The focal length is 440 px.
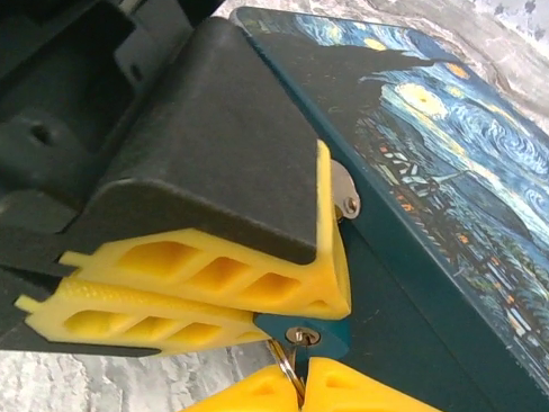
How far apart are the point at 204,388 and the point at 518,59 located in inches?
15.77

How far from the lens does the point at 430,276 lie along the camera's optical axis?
10.5 centimetres

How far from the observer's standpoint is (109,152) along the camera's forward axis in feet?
0.21

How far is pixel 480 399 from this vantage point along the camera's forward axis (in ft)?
0.33

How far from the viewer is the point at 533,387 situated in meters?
0.09

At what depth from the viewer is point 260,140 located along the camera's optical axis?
0.260 feet

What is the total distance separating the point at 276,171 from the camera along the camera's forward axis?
0.255ft

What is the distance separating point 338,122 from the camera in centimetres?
12.7

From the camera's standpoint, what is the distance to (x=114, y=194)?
0.06 meters

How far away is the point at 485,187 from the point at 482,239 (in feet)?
0.08

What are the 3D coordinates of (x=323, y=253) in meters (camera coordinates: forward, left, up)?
(0.077, -0.009, -0.008)

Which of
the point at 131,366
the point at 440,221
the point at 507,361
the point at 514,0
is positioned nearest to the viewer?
the point at 507,361

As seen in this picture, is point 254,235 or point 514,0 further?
point 514,0

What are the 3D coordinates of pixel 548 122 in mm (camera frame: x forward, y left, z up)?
(339, -218, 67)

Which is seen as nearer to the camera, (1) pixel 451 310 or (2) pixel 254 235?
(2) pixel 254 235

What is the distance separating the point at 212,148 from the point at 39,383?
13.7cm

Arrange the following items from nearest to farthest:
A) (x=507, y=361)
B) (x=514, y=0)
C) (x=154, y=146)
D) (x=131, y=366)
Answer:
(x=154, y=146) → (x=507, y=361) → (x=131, y=366) → (x=514, y=0)

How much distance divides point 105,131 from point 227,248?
0.02m

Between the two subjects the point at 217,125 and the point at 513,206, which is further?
the point at 513,206

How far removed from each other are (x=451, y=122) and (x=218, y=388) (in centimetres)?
13.2

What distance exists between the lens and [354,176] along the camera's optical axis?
117 millimetres

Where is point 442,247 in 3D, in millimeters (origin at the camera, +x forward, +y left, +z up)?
(107, -42, -10)

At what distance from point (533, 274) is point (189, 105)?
3.91 inches
